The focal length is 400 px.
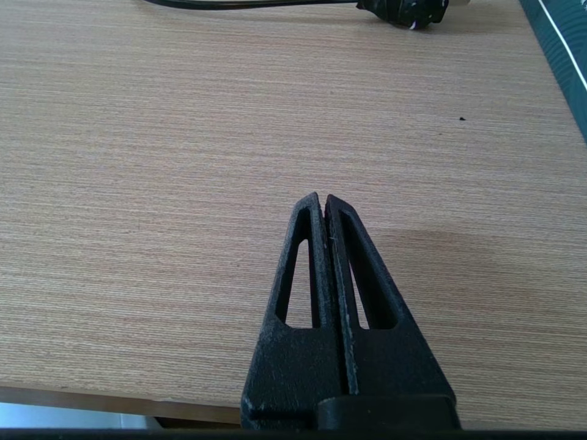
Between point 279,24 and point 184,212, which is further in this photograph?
point 279,24

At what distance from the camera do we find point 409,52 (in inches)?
8.96

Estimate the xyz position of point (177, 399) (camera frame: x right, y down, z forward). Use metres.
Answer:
(-0.036, 0.056, 0.123)

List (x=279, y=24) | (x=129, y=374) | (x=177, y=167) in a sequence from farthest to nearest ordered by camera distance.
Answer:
(x=279, y=24) > (x=177, y=167) > (x=129, y=374)

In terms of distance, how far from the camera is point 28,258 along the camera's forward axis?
15.1 cm

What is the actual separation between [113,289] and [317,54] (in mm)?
166

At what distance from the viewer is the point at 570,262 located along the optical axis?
15.3cm

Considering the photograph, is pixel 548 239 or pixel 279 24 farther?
pixel 279 24

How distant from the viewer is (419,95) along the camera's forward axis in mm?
207

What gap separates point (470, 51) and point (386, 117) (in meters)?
0.083

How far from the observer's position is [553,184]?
0.175m

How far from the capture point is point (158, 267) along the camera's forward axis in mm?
149

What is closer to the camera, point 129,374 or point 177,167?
point 129,374

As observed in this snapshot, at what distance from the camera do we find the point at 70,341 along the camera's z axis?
133mm

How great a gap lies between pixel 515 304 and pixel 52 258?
0.175m

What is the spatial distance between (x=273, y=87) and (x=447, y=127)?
9.1 cm

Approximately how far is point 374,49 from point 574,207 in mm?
134

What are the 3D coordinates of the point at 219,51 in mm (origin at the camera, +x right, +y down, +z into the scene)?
(-43, -98, 227)

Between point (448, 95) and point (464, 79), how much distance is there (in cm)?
1.9

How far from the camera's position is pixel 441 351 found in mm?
133

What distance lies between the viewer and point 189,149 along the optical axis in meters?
0.183

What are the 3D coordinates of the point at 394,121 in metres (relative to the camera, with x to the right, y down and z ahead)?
(0.050, -0.049, 0.195)

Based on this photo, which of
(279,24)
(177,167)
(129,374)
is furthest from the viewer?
(279,24)
